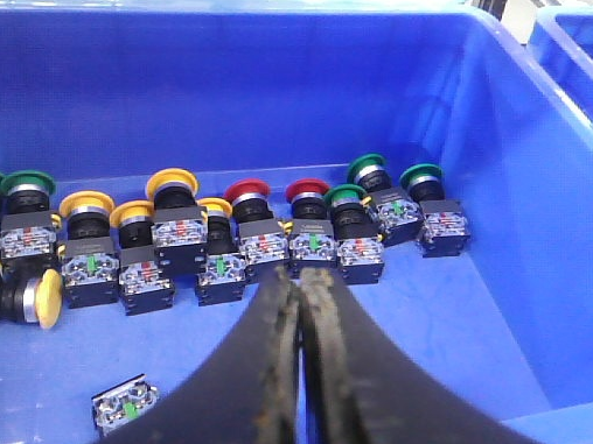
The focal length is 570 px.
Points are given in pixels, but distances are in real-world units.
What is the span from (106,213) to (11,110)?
0.326ft

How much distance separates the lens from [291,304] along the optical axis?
0.362 feet

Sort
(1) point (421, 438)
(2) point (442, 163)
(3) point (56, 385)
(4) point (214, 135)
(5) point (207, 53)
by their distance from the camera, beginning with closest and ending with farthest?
(1) point (421, 438) → (3) point (56, 385) → (5) point (207, 53) → (4) point (214, 135) → (2) point (442, 163)

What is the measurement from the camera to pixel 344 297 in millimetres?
107

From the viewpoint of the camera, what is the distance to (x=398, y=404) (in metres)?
0.07

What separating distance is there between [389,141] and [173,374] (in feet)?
0.92

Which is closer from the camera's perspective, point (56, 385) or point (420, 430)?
point (420, 430)

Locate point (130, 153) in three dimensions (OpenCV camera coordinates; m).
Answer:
(-0.136, -0.056, 0.465)

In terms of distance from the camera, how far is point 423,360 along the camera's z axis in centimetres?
41.8

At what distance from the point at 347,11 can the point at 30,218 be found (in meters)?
0.27

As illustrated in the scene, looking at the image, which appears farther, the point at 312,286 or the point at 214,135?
the point at 214,135

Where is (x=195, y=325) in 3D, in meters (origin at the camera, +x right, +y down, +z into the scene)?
(-0.071, 0.073, 0.412)

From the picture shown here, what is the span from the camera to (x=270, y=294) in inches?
4.38

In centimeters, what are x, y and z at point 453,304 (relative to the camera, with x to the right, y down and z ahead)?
(12.2, 6.4, 45.2)

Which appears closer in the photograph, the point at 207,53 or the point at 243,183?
the point at 207,53

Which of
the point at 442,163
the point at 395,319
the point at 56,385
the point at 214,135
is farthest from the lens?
the point at 442,163

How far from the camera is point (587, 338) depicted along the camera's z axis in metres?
0.36

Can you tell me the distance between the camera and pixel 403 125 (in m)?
0.51

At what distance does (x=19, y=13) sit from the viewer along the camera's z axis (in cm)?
35.6

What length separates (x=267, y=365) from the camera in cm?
8.1

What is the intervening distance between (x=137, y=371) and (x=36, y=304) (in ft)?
0.25

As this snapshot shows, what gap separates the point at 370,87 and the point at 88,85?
0.726 ft

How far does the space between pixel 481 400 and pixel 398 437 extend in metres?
0.38
